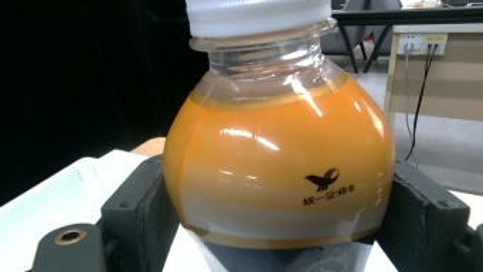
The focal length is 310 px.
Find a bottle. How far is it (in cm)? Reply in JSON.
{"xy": [278, 153], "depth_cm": 6.4}
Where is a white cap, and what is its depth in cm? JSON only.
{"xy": [224, 14], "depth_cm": 6.4}
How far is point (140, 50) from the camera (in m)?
1.325
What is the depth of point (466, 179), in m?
1.512
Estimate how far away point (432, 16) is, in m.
0.877
